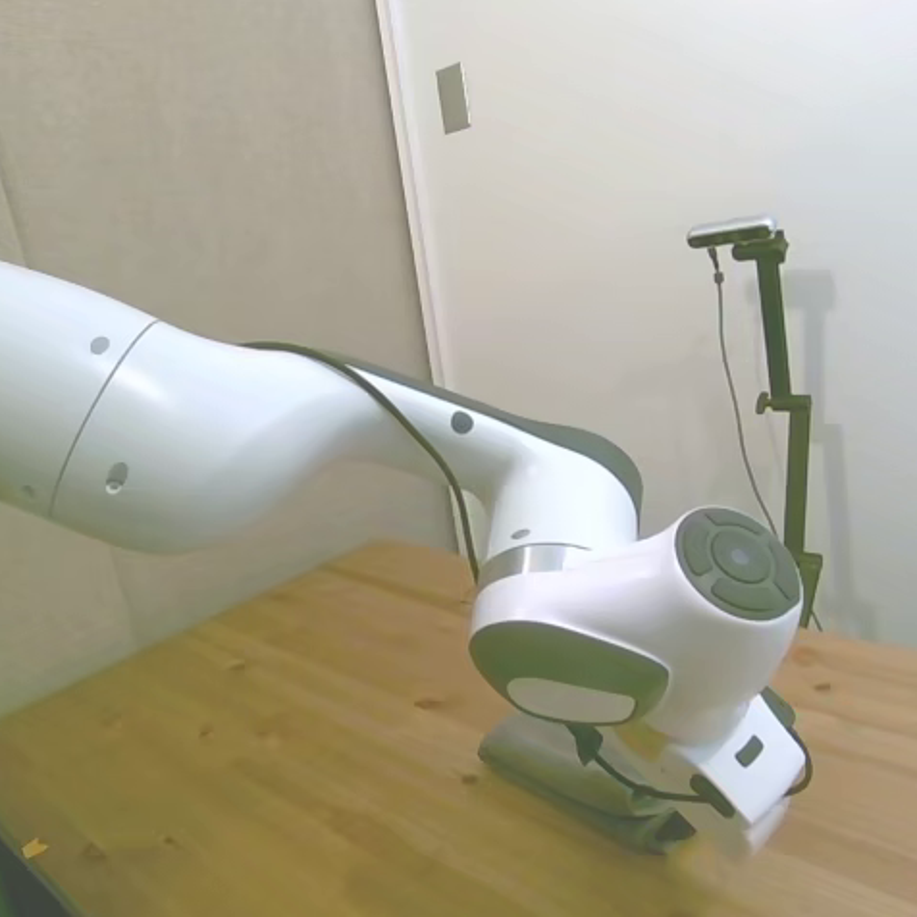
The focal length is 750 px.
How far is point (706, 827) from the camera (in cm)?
52.0
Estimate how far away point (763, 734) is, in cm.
47.1
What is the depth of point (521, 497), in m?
0.454
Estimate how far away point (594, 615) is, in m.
0.389
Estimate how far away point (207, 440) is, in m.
0.332
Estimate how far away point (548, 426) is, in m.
0.479
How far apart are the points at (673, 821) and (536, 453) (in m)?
0.318
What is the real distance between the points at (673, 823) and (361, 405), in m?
0.406
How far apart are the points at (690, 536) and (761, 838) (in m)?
0.224
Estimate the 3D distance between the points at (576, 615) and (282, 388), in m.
0.189
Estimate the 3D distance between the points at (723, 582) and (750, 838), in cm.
20.8
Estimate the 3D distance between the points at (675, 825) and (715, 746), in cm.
15.4
